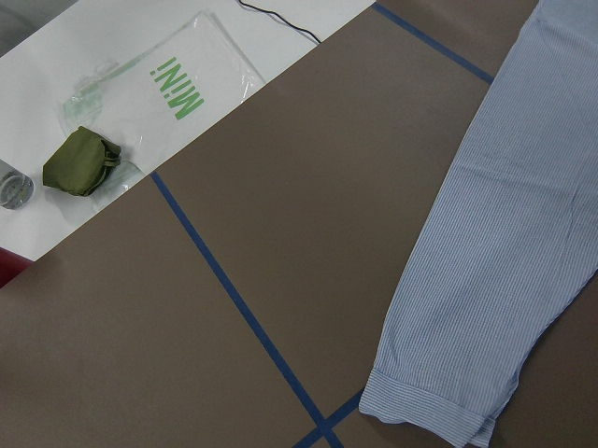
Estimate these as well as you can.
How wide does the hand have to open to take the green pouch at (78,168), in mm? roughly 113 mm
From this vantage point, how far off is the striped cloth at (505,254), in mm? roughly 437 mm
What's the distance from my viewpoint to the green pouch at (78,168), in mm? roughly 740 mm
